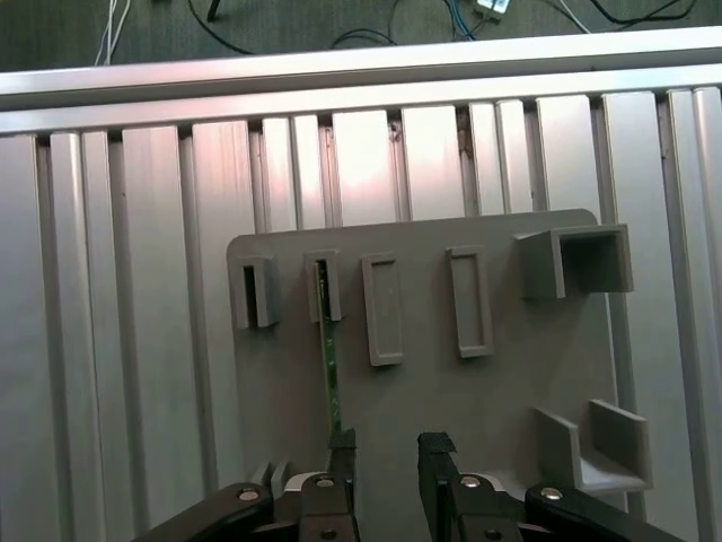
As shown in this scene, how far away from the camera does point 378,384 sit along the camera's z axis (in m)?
0.242

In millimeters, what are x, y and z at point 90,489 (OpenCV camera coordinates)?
(-147, 116, 243)

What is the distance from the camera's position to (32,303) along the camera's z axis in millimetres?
246

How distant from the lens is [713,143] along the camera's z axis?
0.857 ft

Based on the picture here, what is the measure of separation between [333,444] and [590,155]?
0.733 ft

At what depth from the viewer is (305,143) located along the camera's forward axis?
25.5 cm

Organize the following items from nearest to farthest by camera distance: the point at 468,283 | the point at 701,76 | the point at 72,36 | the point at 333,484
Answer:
the point at 333,484, the point at 468,283, the point at 701,76, the point at 72,36

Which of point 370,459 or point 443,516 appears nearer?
point 443,516

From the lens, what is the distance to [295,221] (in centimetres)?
25.2

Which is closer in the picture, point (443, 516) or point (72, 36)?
point (443, 516)

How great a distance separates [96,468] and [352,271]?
0.178 m

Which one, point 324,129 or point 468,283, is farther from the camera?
point 324,129

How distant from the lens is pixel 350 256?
24.2 centimetres

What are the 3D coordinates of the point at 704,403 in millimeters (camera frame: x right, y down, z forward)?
(199, 73, 254)

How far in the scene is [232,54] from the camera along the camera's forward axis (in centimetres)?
108.8

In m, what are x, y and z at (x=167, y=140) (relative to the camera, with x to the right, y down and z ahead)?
(-0.109, -0.078, 0.252)

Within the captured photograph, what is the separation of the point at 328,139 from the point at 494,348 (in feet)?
0.496

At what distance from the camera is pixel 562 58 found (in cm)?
25.8

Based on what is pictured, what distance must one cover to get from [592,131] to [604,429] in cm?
16.9

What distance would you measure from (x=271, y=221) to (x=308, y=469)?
13.7 cm

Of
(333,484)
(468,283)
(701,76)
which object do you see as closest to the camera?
(333,484)

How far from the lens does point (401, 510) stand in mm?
241

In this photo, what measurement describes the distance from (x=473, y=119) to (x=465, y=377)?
14.7 cm
